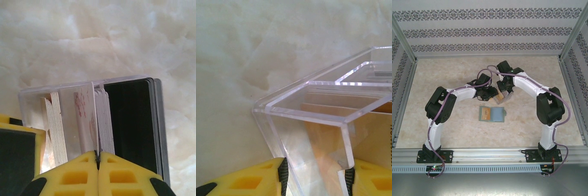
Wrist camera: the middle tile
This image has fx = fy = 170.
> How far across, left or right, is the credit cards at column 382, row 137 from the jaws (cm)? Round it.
3cm right, more or less.
